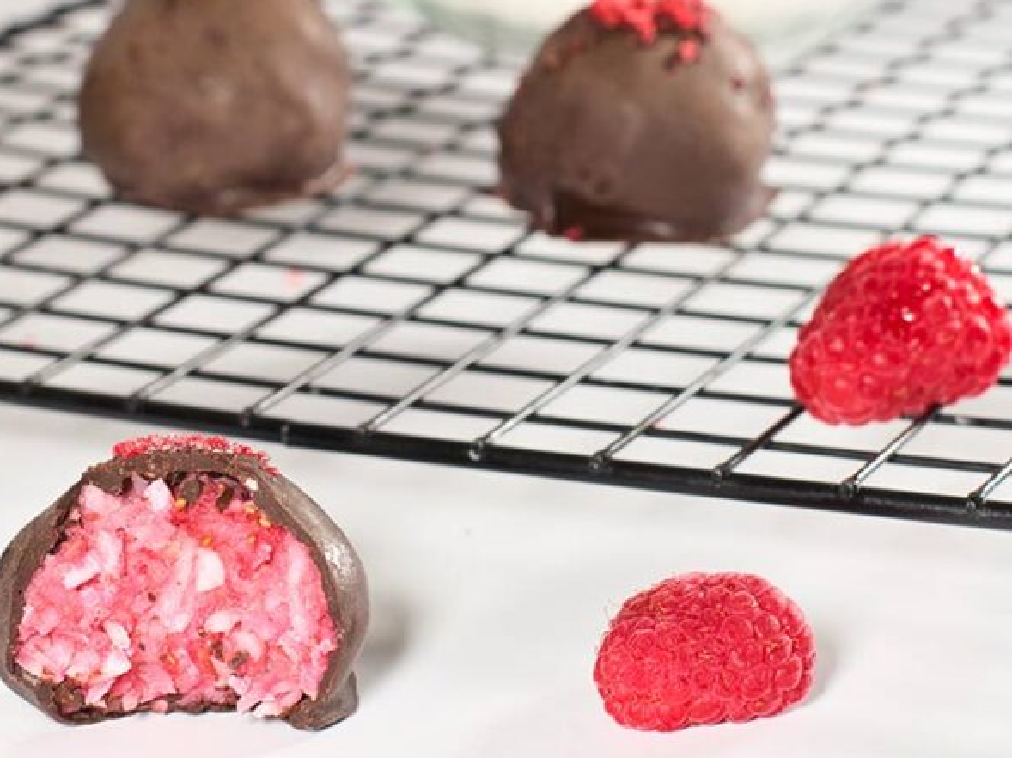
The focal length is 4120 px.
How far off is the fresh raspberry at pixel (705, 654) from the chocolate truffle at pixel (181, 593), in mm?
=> 52mm
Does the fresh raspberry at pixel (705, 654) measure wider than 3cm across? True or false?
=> False
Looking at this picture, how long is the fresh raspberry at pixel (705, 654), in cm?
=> 2.2cm
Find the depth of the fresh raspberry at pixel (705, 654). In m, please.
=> 0.405m
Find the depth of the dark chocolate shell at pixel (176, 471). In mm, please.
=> 409mm
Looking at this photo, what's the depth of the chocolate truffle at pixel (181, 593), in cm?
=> 41.0cm
